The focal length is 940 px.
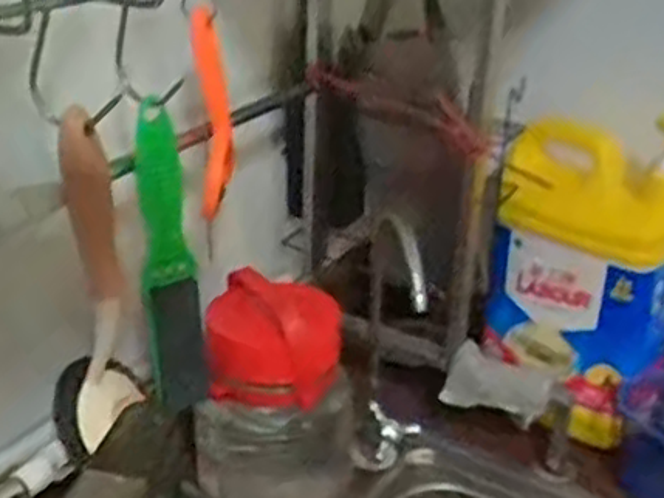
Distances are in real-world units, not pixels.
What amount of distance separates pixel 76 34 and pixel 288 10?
0.225m

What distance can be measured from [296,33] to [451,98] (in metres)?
0.142

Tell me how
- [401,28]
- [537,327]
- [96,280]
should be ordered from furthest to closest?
[537,327]
[401,28]
[96,280]

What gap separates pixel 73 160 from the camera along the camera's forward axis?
20.27 inches

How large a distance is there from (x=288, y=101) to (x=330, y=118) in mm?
38

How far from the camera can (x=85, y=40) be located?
576mm

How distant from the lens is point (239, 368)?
659 millimetres

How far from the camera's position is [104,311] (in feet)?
1.857

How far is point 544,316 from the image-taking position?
0.795 m

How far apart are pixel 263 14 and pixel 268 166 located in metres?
0.128

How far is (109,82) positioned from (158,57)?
0.054m

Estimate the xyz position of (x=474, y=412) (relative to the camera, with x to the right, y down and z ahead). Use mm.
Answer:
(123, 141, 813)

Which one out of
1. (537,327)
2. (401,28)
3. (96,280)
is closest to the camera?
(96,280)

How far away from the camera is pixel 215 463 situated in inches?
27.32

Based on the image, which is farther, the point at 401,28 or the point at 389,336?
the point at 389,336

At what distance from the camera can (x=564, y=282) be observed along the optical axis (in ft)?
2.532

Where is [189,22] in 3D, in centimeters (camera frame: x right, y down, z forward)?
(-9.2, -14.6, 60.3)

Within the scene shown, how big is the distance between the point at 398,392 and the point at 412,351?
0.144 ft

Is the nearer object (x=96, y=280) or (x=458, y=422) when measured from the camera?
(x=96, y=280)

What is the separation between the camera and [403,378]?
820 millimetres

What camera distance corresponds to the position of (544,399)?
741 millimetres

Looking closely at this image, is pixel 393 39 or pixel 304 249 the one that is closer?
pixel 393 39

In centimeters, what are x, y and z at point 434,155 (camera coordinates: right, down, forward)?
(8.1, -7.4, 74.1)
